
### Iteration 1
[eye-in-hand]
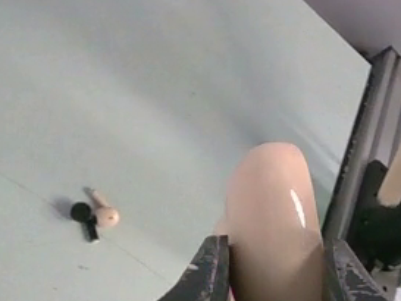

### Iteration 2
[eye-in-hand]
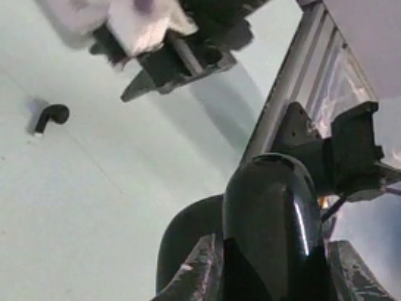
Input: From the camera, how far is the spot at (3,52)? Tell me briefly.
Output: Somewhere near 469 mm.
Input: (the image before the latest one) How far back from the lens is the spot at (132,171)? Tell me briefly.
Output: Approximately 529 mm.
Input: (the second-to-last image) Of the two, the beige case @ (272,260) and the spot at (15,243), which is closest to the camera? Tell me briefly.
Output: The beige case @ (272,260) sits closer.
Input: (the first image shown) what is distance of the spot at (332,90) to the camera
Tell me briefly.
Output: I'd estimate 735 mm.
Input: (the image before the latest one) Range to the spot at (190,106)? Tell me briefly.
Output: Approximately 595 mm.
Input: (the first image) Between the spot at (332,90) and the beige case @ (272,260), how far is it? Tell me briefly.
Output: Estimated: 621 mm.
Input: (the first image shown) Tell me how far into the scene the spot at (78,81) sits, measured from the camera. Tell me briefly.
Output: 538 mm, roughly.
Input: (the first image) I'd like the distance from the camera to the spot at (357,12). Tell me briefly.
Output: Depth: 827 mm.
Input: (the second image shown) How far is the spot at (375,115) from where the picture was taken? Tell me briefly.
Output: Roughly 591 mm.
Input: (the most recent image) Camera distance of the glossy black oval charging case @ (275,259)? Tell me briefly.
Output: I'd say 136 mm.
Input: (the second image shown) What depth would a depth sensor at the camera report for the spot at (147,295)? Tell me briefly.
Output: Approximately 514 mm.
